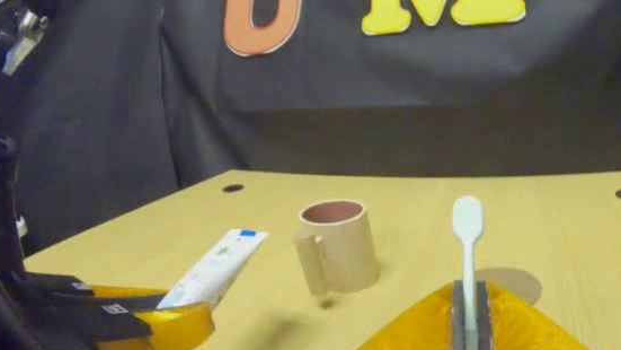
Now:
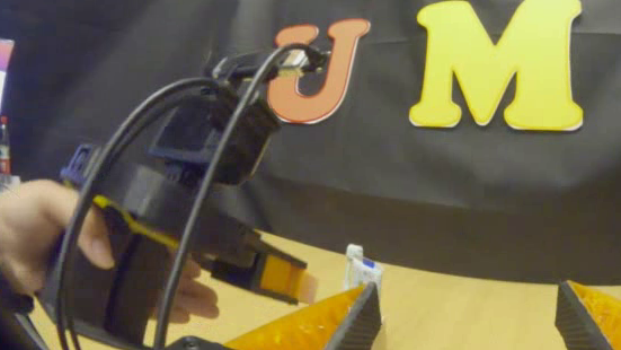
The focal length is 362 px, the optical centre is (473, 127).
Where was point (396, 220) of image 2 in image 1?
[361, 129]
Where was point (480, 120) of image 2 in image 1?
[429, 20]
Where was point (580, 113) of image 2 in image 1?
[523, 4]
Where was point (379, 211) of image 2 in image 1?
[344, 123]
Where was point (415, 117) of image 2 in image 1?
[367, 27]
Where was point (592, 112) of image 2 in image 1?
[534, 3]
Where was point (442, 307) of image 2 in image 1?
[417, 201]
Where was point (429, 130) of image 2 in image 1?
[382, 37]
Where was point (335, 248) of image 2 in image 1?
[306, 171]
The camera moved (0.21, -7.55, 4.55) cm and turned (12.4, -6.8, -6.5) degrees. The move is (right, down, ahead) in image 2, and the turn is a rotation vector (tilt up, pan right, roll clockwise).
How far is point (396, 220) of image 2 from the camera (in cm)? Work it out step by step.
Same point in image 1: (361, 129)
Lens distortion: too large to triangulate
Estimated depth: about 76.2 cm
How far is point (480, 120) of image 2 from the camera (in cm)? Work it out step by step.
Same point in image 1: (429, 20)
Lens distortion: too large to triangulate
Estimated depth: about 74.5 cm
